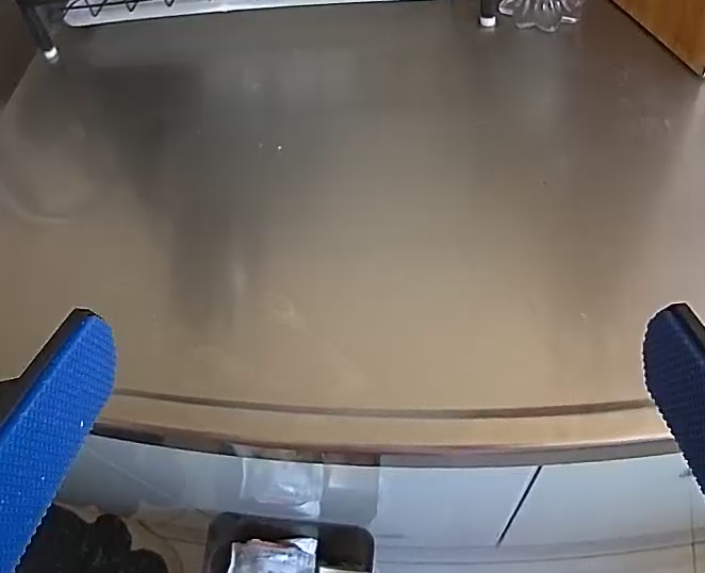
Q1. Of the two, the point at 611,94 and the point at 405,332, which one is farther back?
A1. My answer is the point at 611,94.

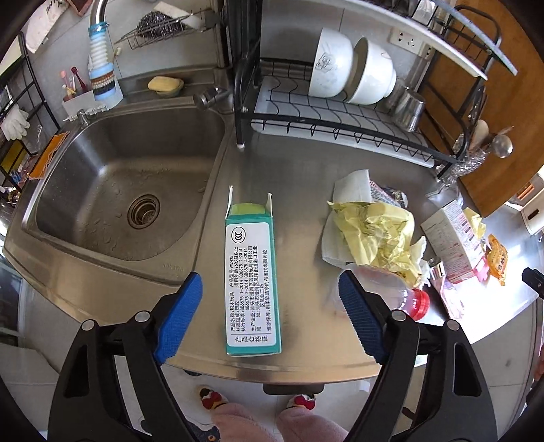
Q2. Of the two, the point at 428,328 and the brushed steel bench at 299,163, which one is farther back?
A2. My answer is the brushed steel bench at 299,163.

